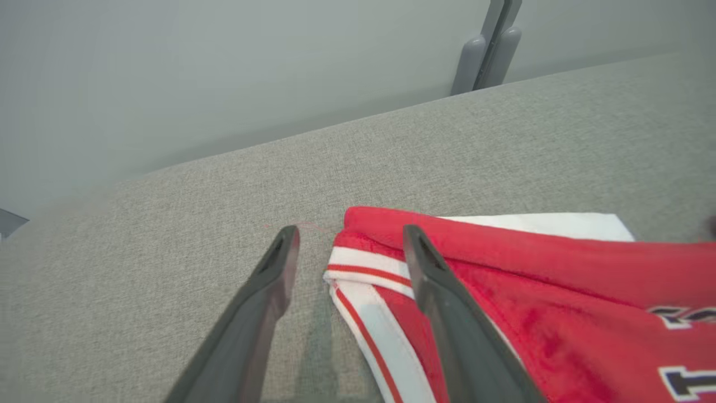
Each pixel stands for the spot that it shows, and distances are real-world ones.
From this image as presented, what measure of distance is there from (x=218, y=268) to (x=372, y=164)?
132 mm

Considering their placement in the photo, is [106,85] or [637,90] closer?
[637,90]

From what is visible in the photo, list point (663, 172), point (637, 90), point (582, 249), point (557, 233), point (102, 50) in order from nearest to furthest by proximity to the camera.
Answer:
point (582, 249) → point (557, 233) → point (663, 172) → point (637, 90) → point (102, 50)

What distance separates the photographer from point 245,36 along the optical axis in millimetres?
339

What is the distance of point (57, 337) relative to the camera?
171mm

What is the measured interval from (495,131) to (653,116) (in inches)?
5.44

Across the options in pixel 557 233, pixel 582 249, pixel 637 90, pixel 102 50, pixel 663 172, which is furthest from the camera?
pixel 102 50

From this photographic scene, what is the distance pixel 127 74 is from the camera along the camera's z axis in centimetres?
33.2

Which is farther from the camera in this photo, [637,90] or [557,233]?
[637,90]

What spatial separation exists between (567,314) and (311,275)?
14.1 centimetres

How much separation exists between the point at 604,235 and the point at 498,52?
1.417ft

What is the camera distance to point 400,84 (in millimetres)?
478

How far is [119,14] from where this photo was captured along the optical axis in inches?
10.90

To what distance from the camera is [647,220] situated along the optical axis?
16.9 cm

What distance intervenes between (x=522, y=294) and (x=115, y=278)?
0.865 feet

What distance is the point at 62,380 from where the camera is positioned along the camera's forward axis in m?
0.157

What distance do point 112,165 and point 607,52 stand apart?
38.08 inches

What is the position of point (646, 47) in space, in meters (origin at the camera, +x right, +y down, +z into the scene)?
(0.632, -0.332, 0.558)

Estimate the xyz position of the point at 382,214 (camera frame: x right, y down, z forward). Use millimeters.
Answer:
(16, 11, 177)

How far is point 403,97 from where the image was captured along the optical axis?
506mm

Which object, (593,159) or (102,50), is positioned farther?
(102,50)

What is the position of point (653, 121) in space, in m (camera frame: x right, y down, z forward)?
(0.247, -0.065, 0.217)

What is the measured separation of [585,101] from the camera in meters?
0.238
